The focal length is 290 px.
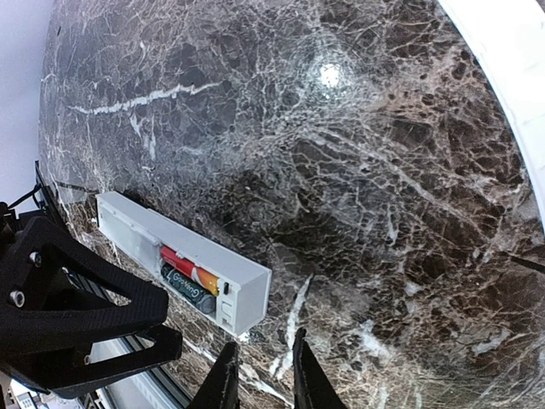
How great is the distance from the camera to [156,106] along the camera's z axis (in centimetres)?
16.4

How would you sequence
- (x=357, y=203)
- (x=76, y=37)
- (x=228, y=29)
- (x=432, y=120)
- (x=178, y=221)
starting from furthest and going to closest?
(x=76, y=37) > (x=178, y=221) > (x=228, y=29) > (x=357, y=203) > (x=432, y=120)

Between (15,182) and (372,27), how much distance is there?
71.2 cm

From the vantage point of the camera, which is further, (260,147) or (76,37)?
(76,37)

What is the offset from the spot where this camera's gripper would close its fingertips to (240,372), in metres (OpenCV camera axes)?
(-0.015, 0.052, 0.066)

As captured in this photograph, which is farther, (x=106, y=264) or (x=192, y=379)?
(x=192, y=379)

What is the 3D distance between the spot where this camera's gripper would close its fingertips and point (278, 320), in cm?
3.9

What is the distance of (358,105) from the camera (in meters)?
0.091

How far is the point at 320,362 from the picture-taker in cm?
12.1

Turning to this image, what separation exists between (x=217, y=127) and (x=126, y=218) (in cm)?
8.3

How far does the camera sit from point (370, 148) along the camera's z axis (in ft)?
0.302

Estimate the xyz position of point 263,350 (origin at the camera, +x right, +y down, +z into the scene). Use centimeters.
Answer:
(0.0, 7.7, 14.3)

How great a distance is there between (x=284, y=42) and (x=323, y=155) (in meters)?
0.048

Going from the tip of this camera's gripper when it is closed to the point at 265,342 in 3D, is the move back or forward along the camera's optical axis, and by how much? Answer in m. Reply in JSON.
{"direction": "forward", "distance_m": 0.047}

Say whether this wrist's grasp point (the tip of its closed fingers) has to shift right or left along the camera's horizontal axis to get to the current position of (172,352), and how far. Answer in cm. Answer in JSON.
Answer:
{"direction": "left", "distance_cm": 4.5}

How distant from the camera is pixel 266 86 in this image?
0.113 m

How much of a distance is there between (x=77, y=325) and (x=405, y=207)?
12.5cm

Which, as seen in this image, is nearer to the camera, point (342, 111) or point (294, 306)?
point (342, 111)

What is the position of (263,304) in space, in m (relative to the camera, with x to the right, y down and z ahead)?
(0.000, 0.046, 0.131)

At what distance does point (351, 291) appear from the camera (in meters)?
0.106

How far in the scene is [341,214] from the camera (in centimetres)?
10.3

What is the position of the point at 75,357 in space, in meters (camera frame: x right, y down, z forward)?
(-0.096, 0.077, 0.113)

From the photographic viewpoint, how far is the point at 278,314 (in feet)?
0.430

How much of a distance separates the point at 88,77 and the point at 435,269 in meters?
0.317

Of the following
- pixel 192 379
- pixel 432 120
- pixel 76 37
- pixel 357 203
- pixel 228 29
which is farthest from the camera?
pixel 76 37

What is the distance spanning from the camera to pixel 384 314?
9.8 centimetres

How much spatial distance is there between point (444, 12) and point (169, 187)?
16.1 centimetres
